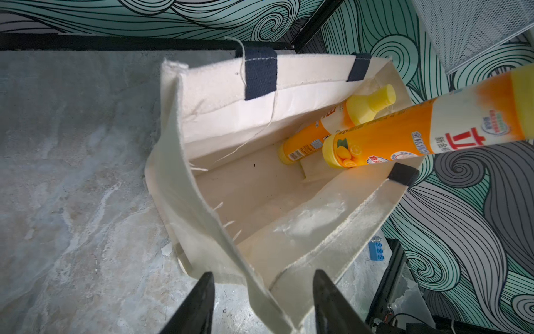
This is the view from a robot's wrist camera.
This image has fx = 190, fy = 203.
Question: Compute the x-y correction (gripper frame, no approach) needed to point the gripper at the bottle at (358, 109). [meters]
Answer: right by 0.146 meters, up by 0.037 meters

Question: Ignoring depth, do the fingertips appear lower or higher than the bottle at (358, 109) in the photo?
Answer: lower

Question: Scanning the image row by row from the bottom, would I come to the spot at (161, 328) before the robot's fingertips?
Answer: yes

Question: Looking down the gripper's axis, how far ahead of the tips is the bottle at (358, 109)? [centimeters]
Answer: 23.2 centimeters

